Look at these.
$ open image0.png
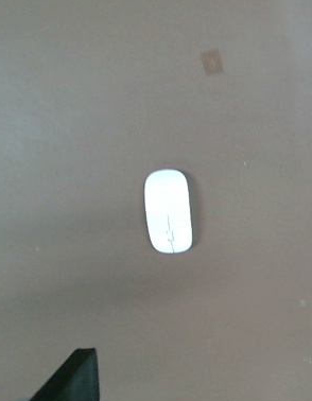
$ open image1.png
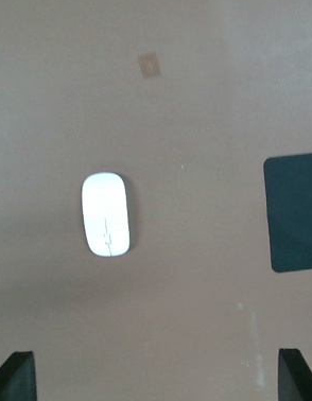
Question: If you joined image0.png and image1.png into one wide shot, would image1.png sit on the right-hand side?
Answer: yes

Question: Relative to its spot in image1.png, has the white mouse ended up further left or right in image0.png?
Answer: right

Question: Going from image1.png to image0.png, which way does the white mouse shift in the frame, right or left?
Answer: right

